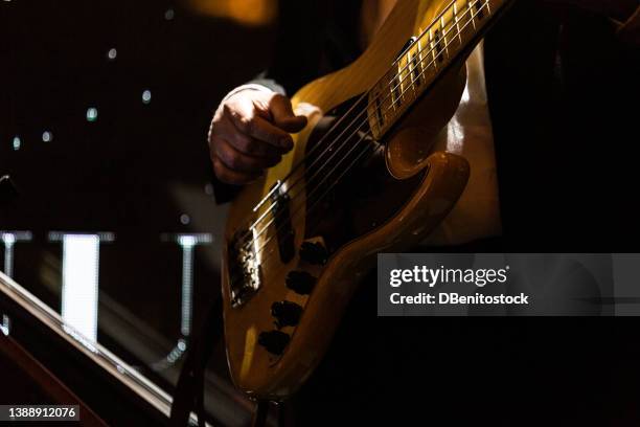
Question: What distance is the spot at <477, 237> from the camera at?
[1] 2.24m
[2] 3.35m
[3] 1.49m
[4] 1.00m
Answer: [4] 1.00m

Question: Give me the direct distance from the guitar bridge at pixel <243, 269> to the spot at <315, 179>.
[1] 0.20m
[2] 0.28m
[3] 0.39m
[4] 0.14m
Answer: [4] 0.14m

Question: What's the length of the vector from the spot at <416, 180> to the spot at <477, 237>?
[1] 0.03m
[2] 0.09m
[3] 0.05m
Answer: [2] 0.09m

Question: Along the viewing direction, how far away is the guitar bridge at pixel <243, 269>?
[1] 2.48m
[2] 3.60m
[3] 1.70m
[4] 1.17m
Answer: [4] 1.17m

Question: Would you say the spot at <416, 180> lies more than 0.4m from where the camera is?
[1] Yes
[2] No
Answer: [1] Yes

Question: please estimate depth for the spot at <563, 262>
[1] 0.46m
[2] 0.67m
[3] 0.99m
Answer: [3] 0.99m

